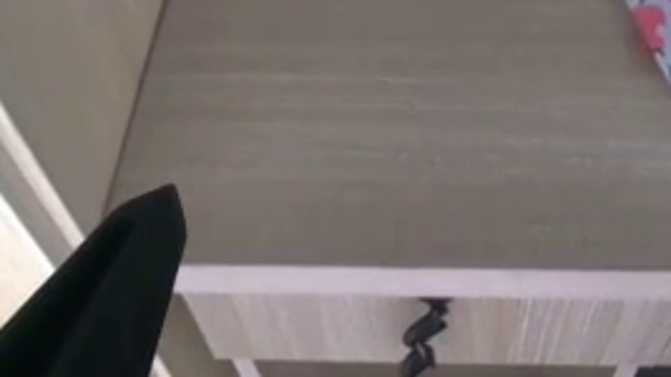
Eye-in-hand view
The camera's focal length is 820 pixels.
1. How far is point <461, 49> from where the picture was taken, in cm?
around 49.6 centimeters
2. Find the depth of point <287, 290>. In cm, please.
around 42.6 centimeters
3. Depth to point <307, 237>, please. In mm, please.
around 423 millimeters
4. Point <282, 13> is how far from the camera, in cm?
around 52.4 centimeters
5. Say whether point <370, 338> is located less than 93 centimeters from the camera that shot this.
yes
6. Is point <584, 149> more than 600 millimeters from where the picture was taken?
no
